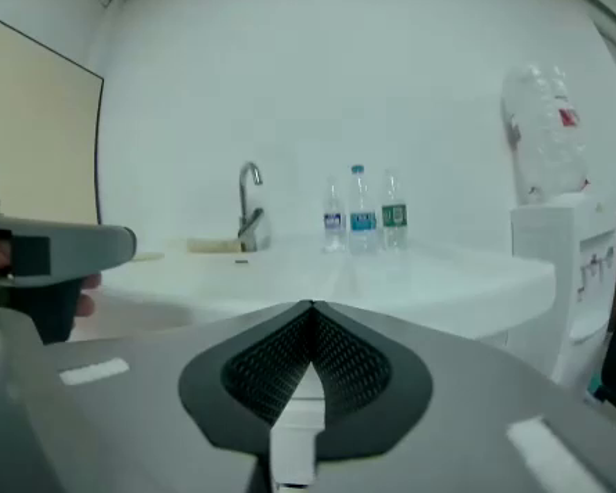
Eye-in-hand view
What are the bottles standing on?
A white countertop
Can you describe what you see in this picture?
I see a white counter with a metal faucet and three clear plastic bottles against a white wall, with a water dispenser to the right and a gripper in the foreground.
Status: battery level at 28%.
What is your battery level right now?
My battery level is at 28%.
The faucet near (247, 234) or point (507, 298): which one is nearer the camera?
point (507, 298)
what's the real distance point (284, 92) to point (367, 15)
I need it in mm. Just the number.
496
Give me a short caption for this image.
Three plastic bottles stand beside a faucet on a white counter.
